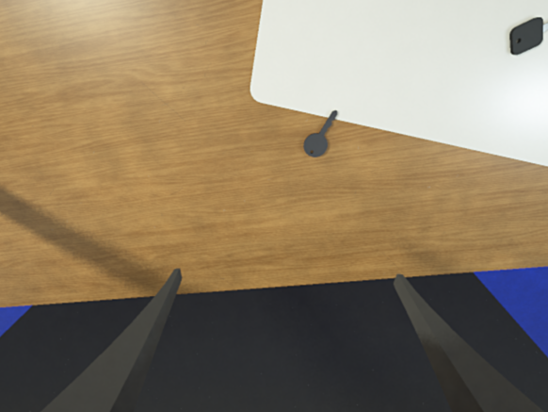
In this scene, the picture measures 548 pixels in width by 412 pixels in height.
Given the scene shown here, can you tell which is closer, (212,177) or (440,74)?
(440,74)

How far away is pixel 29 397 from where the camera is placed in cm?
53.6

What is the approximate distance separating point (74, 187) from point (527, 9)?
511 millimetres

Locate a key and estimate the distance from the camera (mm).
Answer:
(318, 139), 296 mm

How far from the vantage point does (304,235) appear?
362mm

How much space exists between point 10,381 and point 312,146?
822 millimetres

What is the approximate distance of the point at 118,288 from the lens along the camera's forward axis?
426mm

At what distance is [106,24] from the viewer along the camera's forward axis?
256mm

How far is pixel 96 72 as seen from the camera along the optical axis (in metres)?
0.276

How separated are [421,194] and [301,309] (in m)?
0.418

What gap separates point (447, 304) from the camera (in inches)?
23.14

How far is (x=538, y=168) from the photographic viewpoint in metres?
0.306

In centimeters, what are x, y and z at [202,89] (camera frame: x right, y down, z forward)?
(-7.4, -12.2, 28.0)

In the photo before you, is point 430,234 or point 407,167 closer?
point 407,167

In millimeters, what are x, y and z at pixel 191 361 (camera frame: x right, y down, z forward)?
(-175, 331, 555)

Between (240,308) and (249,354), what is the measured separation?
5.03 inches

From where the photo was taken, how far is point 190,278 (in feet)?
1.343
